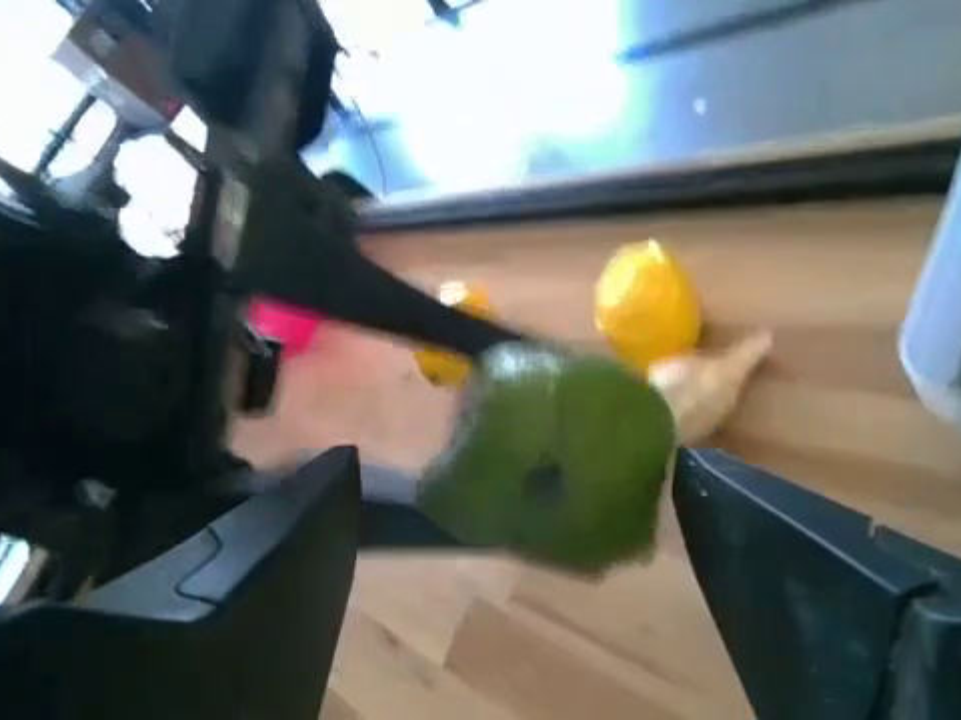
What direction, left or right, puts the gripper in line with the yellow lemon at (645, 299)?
right
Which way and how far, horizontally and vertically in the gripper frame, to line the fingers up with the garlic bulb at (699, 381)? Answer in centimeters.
right 8.7; down 4.9
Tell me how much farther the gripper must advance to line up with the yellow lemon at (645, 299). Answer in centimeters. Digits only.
20.0
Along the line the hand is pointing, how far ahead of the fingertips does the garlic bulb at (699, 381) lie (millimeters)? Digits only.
161
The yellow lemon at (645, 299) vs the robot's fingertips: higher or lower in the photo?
higher
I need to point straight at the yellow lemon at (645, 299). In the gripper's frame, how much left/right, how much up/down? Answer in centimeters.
right 7.1; down 2.3
